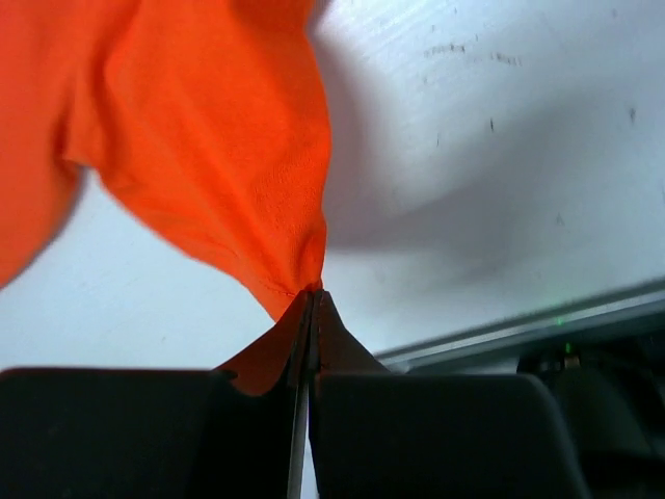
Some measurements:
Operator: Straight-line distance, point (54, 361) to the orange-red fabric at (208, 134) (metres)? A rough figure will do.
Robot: Straight line: 0.31 metres.
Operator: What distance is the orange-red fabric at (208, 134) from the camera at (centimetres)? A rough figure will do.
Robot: 18 centimetres, roughly.
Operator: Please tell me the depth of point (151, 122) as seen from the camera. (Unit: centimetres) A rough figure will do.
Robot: Close to 19 centimetres.
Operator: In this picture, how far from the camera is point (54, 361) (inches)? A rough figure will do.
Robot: 14 inches.
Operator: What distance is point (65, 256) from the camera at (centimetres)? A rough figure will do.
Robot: Roughly 28 centimetres.
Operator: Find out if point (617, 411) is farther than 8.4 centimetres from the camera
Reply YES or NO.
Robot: YES.
